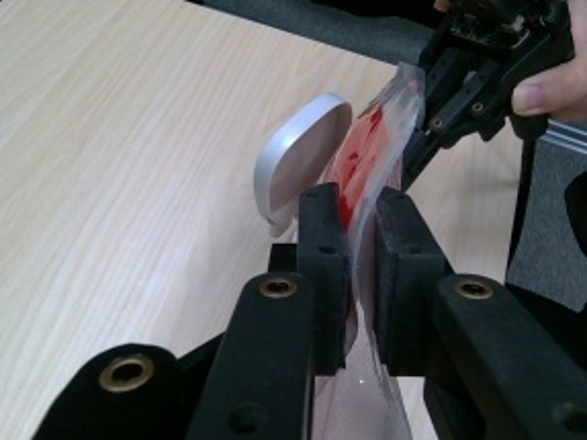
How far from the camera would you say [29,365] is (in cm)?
34.7

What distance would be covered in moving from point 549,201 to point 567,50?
1048mm

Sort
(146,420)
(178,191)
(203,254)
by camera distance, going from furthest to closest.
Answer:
(178,191)
(203,254)
(146,420)

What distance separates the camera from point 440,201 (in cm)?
42.1

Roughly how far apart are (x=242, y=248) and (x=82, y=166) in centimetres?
17.2

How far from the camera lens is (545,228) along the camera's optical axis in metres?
1.110

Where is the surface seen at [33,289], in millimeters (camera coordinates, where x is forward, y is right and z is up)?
(373, -210, -57)

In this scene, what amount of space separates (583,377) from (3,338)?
0.405 metres

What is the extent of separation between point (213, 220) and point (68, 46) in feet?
0.876

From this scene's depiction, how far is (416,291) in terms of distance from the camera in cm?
8.2

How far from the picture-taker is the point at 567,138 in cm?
123.4

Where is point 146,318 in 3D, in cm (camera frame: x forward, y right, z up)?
(36.5, -11.8, -7.9)

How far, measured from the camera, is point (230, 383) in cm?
5.6

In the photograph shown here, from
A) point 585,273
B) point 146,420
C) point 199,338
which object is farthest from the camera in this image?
point 585,273

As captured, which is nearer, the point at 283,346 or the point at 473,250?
the point at 283,346

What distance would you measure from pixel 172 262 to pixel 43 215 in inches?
4.86

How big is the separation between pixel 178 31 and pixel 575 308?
3.462 ft

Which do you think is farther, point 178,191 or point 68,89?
point 68,89

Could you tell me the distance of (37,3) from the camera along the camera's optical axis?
0.520 m

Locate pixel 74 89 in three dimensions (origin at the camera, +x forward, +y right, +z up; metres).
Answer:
(0.467, -0.222, 0.133)

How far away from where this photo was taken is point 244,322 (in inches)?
2.67

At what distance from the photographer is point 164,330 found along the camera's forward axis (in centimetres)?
36.1
